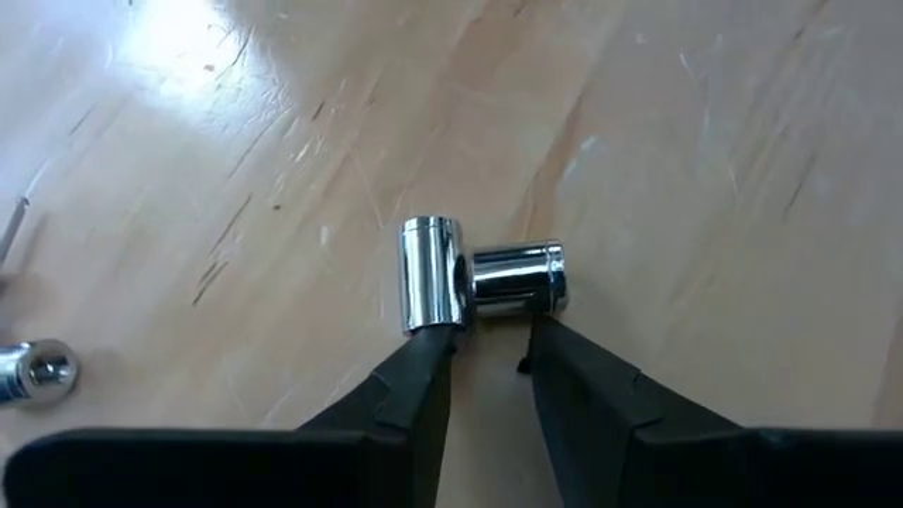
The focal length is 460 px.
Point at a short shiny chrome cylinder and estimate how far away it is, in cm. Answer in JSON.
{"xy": [518, 288], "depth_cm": 9.8}
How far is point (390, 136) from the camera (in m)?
0.129
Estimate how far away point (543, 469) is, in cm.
9.5
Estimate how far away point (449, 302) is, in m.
0.098
